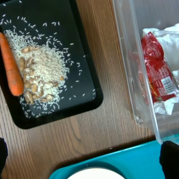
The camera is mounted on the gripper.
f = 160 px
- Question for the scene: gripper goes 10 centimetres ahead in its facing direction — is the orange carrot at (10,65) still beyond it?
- yes
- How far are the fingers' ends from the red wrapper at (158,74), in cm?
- 27.1 centimetres
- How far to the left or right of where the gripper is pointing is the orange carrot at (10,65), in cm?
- left 14.9 centimetres
